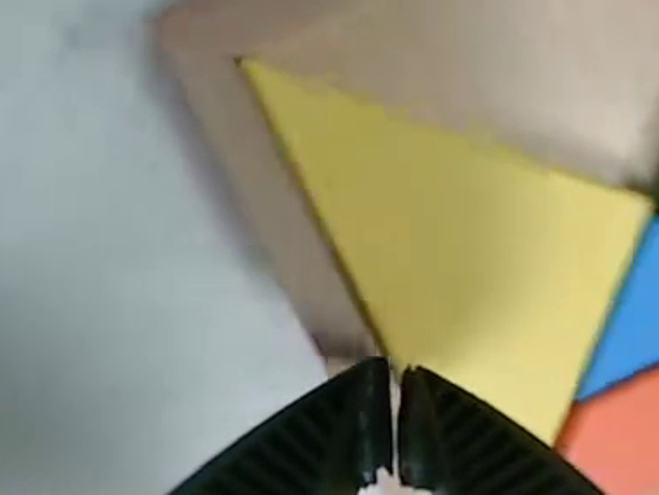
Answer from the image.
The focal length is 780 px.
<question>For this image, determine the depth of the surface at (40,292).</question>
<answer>Roughly 13 cm from the viewpoint.</answer>
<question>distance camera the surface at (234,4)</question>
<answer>About 12 cm from the camera.</answer>
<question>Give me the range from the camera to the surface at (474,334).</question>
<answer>I'd estimate 13 cm.</answer>
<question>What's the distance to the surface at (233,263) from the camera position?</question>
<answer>Roughly 13 cm.</answer>
